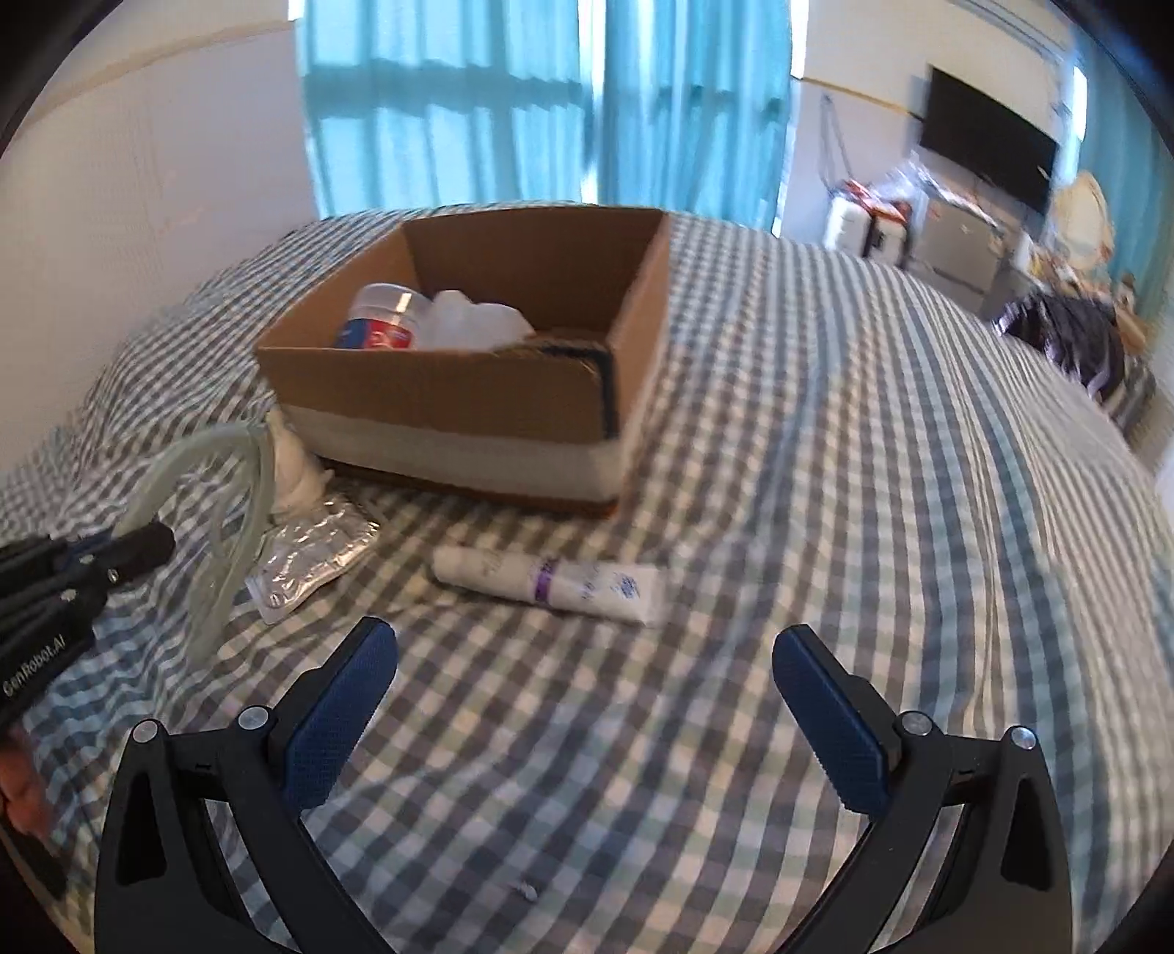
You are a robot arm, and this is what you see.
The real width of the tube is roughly 0.023 metres.
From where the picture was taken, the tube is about 0.202 metres away.
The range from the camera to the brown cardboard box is 0.186 metres.
